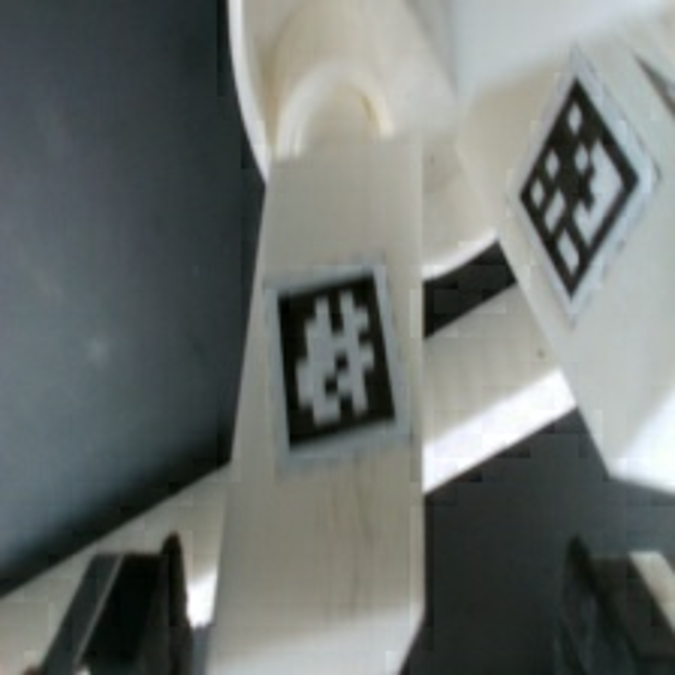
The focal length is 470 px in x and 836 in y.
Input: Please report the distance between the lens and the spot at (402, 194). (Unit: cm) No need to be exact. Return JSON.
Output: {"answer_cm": 11}
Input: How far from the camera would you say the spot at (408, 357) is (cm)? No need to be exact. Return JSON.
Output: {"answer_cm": 9}
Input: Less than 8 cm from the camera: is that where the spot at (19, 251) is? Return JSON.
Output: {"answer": false}
